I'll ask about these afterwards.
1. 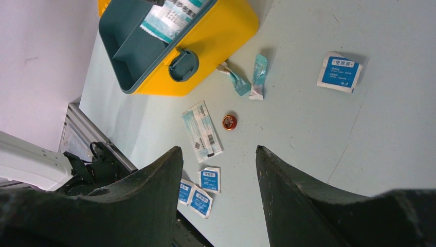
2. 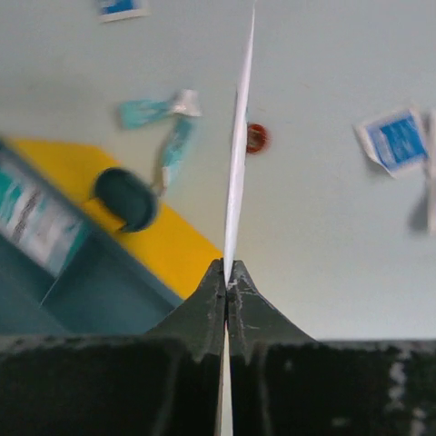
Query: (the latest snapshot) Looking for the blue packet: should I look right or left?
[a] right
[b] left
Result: a
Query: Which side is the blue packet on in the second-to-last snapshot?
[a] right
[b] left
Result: a
